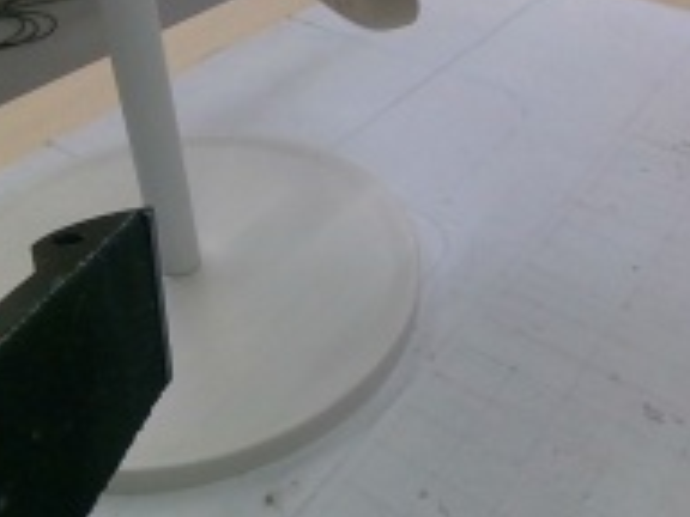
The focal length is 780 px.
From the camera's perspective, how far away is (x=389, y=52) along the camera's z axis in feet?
1.703

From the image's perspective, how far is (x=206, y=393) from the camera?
298 millimetres

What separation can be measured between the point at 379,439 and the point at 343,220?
116mm

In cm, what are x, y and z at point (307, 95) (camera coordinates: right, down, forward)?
(-2.2, -10.0, 47.8)

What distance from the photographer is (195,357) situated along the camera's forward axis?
0.311 meters

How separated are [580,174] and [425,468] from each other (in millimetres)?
202

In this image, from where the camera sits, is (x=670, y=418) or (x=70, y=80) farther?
(x=70, y=80)

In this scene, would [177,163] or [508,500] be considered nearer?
[508,500]

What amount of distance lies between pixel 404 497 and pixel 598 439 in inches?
3.00

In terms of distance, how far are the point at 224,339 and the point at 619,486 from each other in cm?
15.9

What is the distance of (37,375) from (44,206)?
1.104ft

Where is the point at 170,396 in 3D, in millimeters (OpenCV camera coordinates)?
(-63, 50, 297)

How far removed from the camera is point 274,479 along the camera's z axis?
28.2 cm

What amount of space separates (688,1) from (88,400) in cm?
65.3

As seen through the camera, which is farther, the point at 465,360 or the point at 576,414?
the point at 465,360

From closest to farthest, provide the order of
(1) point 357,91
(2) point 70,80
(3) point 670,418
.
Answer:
(3) point 670,418 → (1) point 357,91 → (2) point 70,80

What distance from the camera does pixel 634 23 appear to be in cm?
55.0

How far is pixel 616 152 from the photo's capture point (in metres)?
0.426

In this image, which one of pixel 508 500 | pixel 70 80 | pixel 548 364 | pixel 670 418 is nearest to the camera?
pixel 508 500

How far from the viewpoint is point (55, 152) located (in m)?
0.438

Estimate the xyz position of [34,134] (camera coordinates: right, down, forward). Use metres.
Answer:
(-0.178, -0.072, 0.465)

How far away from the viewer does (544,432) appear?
0.954 feet

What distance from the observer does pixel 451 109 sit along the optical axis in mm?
463
